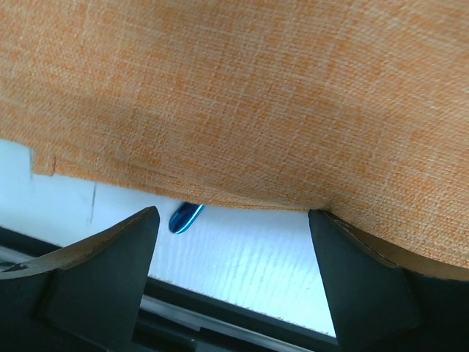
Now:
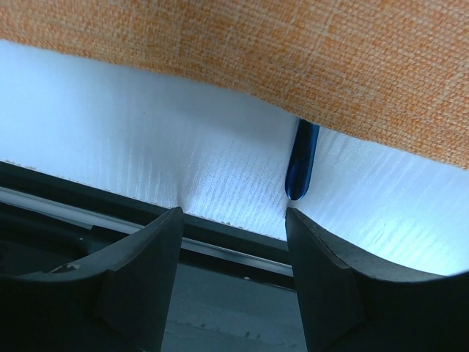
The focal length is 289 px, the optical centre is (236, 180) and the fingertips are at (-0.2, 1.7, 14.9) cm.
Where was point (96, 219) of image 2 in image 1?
[201, 321]
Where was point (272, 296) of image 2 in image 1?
out of view
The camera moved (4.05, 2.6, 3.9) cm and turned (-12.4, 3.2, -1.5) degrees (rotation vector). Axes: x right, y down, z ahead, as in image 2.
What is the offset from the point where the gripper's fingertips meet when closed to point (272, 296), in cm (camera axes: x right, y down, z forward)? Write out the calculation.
In image 1: out of view, so can't triangulate
Estimated depth: about 18.0 cm
Right of the camera = (x - centre x) * depth / focal length = (272 - 236) * 18.0 / 289 = 2.2 cm
Down from the camera = (y - centre y) * depth / focal length = (296 - 180) * 18.0 / 289 = 7.2 cm
Offset = (right, down, depth) - fingertips = (2.2, 7.2, 18.0) - (-0.2, 1.7, 14.9) = (2.4, 5.5, 3.1) cm
Between the fingers? no
